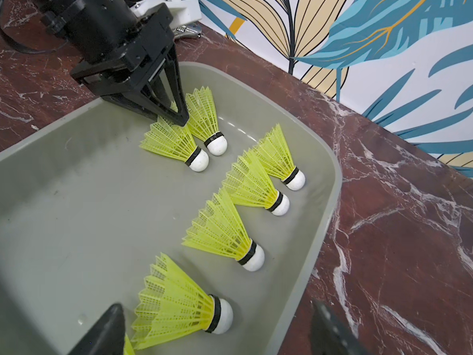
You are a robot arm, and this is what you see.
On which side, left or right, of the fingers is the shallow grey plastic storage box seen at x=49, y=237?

Compared with the jaws, the shallow grey plastic storage box seen at x=49, y=237 is off to the left.

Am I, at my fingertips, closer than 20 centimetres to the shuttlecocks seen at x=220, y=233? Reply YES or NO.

YES

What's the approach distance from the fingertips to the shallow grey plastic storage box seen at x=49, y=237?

In the gripper's forward direction, the gap from the tips to the shallow grey plastic storage box seen at x=49, y=237 measures 13.0 centimetres.

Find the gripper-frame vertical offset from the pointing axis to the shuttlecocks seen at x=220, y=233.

The TCP, moving up or down in gripper coordinates to center on the shuttlecocks seen at x=220, y=233, needs to go 7.9 centimetres down.

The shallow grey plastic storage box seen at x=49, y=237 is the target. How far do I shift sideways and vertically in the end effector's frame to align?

To line the gripper up with the shallow grey plastic storage box seen at x=49, y=237 in its own frame, it should move 15.7 centimetres left and 8.0 centimetres down.

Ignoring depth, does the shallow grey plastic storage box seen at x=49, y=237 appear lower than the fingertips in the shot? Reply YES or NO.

NO.

